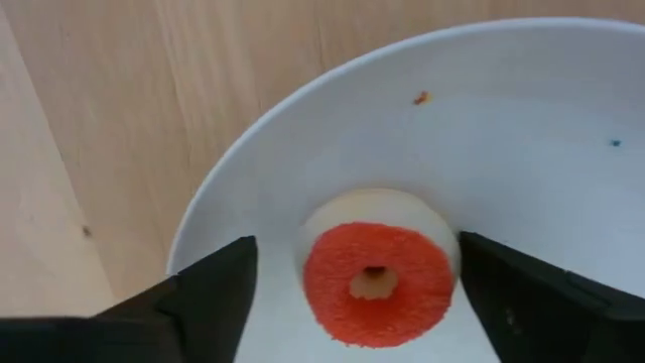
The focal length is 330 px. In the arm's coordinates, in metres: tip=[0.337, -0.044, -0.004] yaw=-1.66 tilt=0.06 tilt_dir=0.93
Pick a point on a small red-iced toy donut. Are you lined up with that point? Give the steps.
Small red-iced toy donut: pixel (378, 282)
Where the gripper would land: (355, 241)
Gap right in the picture ≈ 0.006 m
Gap up in the picture ≈ -0.004 m
Picture right, in the arm's axes = (cos(yaw), sin(yaw)) = (cos(-1.66), sin(-1.66)) = (-0.089, -0.996)
Picture up, in the arm's axes = (-sin(yaw), cos(yaw)) = (0.996, -0.089)
Move = gap right × picture right + gap up × picture up = 0.006 × (-0.089, -0.996) + (-0.004) × (0.996, -0.089) = (-0.005, -0.006) m
New position = tip + move = (0.337, -0.044) + (-0.005, -0.006) = (0.332, -0.050) m
Distance to move = √((-0.005)² + (-0.006)²) = 0.008 m
Lined up (within 0.02 m)? 0.008 < 0.02, so yes
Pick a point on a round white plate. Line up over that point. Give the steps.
Round white plate: pixel (524, 121)
Where the gripper would land: (355, 241)
Gap right in the picture ≈ 0.047 m
Gap up in the picture ≈ 0.040 m
Picture right, in the arm's axes = (cos(yaw), sin(yaw)) = (cos(-1.66), sin(-1.66)) = (-0.089, -0.996)
Picture up, in the arm's axes = (-sin(yaw), cos(yaw)) = (0.996, -0.089)
Move = gap right × picture right + gap up × picture up = 0.047 × (-0.089, -0.996) + 0.040 × (0.996, -0.089) = (0.036, -0.050) m
New position = tip + move = (0.337, -0.044) + (0.036, -0.050) = (0.373, -0.094) m
Distance to move = √(0.036² + (-0.050)²) = 0.062 m
Lined up already (within 0.02 m)? 0.062 ≥ 0.02, so no
